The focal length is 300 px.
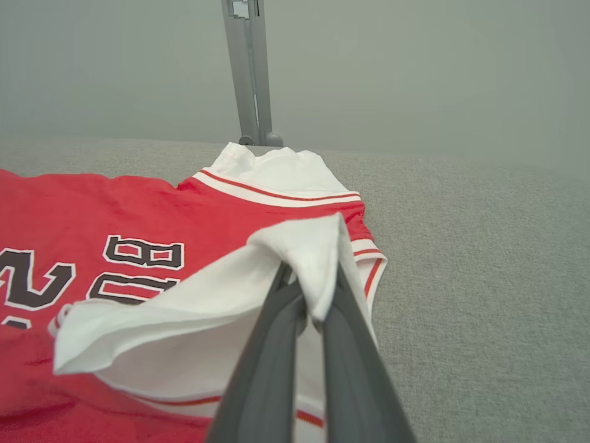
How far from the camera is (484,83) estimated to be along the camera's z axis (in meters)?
0.50

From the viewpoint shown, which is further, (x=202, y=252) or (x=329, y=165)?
(x=329, y=165)

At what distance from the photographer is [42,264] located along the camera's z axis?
21.5cm

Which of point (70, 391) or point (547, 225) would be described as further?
point (547, 225)

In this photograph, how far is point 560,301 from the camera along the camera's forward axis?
0.655ft

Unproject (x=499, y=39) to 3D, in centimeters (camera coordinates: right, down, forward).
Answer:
(32.1, -28.5, 45.9)

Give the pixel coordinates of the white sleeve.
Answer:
(250, 277)

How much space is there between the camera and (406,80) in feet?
1.72

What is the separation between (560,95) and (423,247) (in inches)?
19.63

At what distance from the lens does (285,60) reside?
1.747ft

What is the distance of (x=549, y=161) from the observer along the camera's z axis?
578mm

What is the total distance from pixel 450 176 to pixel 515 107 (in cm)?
34.9

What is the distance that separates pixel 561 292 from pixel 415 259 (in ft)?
0.33

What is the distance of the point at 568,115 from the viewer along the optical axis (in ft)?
1.69

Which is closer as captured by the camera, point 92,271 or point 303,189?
point 92,271

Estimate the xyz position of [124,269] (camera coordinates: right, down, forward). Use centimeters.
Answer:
(-12.0, 3.4, 21.2)

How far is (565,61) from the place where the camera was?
1.509ft

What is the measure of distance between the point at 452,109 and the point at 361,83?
0.568 feet
